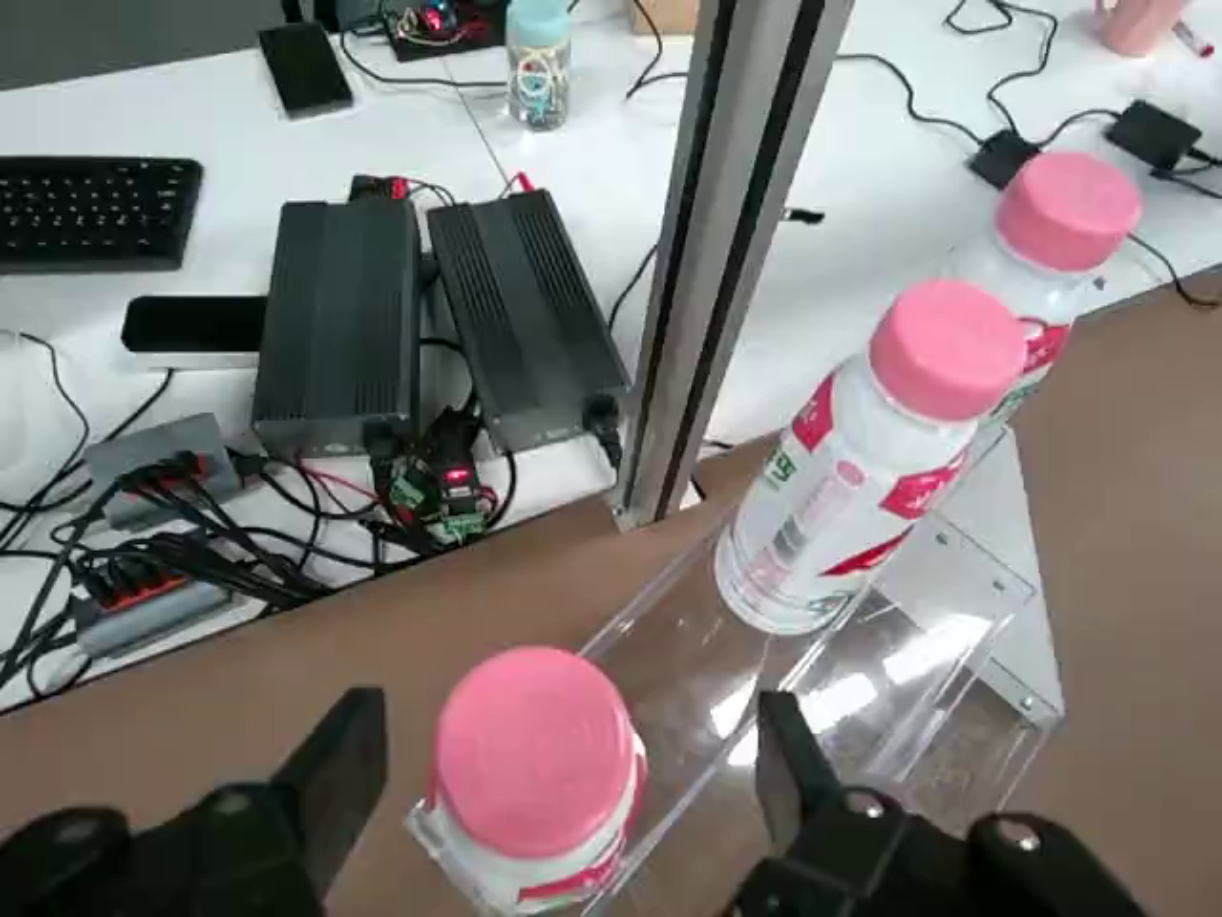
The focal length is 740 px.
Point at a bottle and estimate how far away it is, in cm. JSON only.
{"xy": [863, 459], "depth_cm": 22.6}
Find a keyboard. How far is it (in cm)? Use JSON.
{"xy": [79, 214], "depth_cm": 70.1}
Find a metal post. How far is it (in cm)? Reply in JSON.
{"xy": [766, 56], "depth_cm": 24.5}
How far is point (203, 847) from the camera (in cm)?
9.1
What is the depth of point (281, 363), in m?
0.588
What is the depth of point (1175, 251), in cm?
80.3
